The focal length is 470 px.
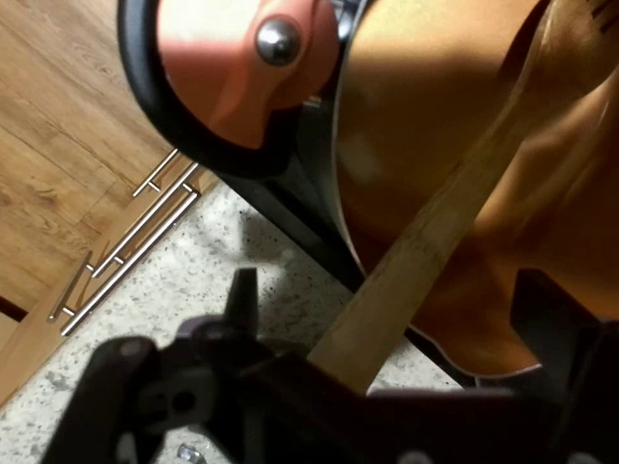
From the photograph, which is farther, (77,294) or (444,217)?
(77,294)

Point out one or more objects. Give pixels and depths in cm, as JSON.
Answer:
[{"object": "wooden spoon", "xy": [434, 239], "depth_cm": 19.7}, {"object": "counter", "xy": [198, 263], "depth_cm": 37.4}]

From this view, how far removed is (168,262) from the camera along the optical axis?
0.370 m

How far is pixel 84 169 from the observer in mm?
1213

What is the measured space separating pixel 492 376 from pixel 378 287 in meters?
0.082

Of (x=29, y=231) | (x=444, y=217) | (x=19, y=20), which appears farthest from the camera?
(x=29, y=231)

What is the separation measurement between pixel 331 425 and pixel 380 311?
0.312 feet

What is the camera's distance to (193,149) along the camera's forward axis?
14.2cm

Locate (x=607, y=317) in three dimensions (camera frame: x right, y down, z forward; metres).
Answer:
(0.147, 0.042, 0.239)

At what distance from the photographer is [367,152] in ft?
1.016

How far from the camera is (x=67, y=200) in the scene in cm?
123.8

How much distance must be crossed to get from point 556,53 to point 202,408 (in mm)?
283

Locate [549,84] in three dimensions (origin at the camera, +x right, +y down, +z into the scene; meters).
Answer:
(0.144, -0.089, 0.291)

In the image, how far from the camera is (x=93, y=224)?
4.178ft

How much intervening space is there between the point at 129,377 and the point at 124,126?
3.980 ft

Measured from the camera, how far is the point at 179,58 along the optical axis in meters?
0.131

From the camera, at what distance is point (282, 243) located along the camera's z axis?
37.9cm

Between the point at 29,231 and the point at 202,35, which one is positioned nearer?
the point at 202,35
